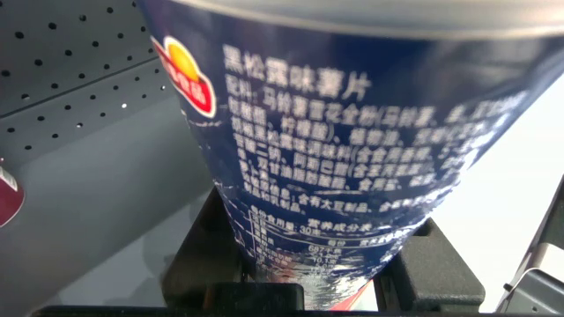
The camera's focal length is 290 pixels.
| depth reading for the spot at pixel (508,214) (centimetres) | 47.4 |
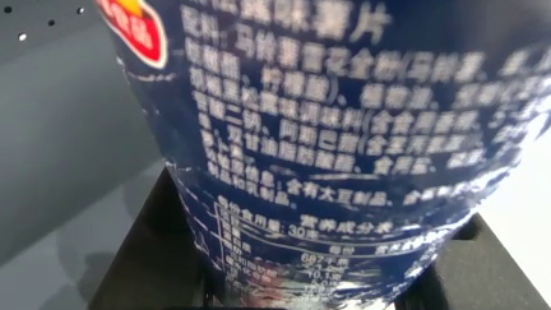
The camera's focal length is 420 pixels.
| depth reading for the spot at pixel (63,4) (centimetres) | 31.3 |
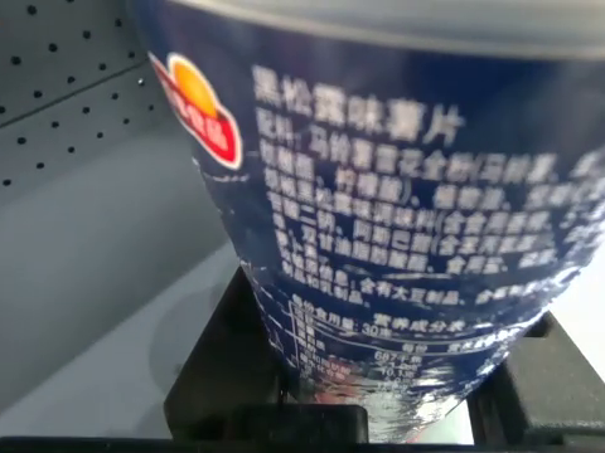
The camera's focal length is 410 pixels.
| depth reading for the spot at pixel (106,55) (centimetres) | 31.7 |
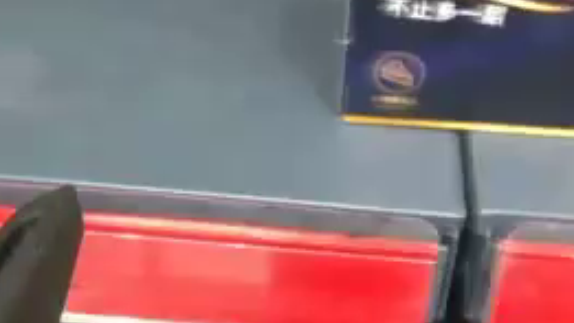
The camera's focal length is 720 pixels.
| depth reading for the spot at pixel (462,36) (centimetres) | 22.7 |
